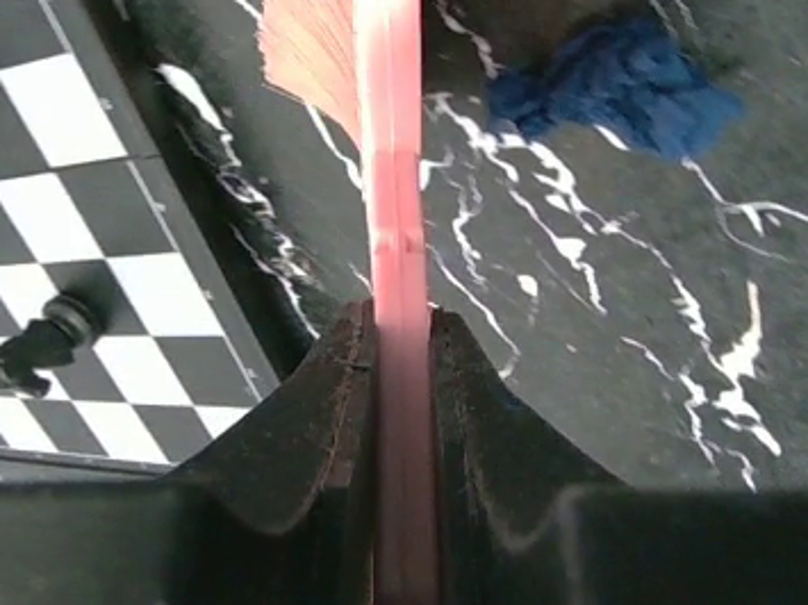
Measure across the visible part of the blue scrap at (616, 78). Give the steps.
Real size ~ 2.6 cm
Edge pixels: (610, 130), (625, 20)
Apparent size = sqrt((625 - 610)**2 + (130 - 20)**2) = 111 px
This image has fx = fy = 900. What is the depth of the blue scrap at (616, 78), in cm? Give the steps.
Depth = focal length * real size / apparent size = 900 * 2.6 / 111 = 21.1 cm
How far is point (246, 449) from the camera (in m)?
0.085
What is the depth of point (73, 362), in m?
0.331
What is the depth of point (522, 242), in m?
0.264
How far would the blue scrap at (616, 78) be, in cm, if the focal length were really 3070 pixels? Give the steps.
Depth = focal length * real size / apparent size = 3070 * 2.6 / 111 = 71.9 cm
